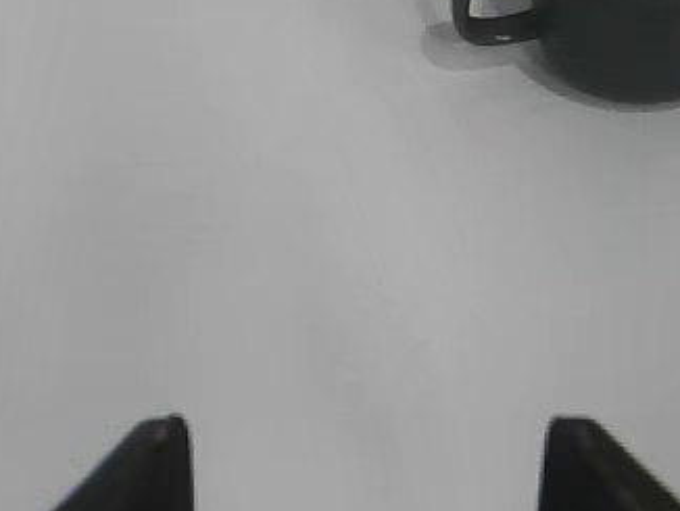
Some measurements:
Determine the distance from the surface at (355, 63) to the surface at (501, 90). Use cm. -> approx. 6.4 centimetres
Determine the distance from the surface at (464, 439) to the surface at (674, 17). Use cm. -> approx. 16.9 centimetres
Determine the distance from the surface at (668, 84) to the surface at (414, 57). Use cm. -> approx. 10.5 centimetres
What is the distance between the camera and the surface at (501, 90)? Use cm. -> approx. 41.2 centimetres
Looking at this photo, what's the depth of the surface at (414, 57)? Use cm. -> approx. 43.3 centimetres
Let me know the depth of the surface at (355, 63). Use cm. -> approx. 43.4 centimetres
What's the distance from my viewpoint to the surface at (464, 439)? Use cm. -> approx. 31.5 centimetres
